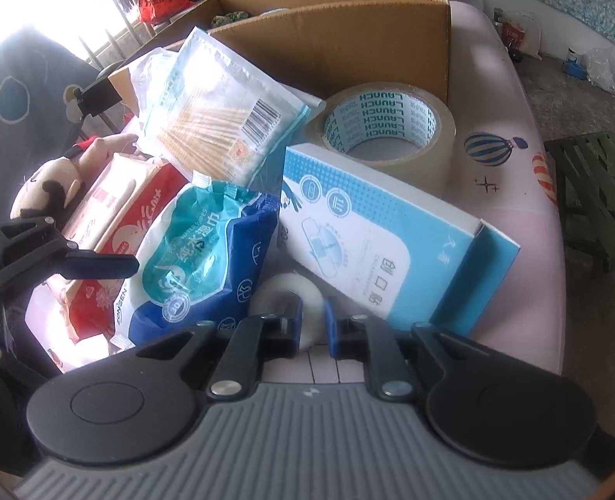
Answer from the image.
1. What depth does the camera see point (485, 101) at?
0.229 m.
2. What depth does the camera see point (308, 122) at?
0.183 m.
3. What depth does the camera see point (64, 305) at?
0.185 m.
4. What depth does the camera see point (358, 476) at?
0.036 m.
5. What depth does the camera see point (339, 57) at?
0.189 m.
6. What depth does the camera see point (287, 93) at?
0.174 m.
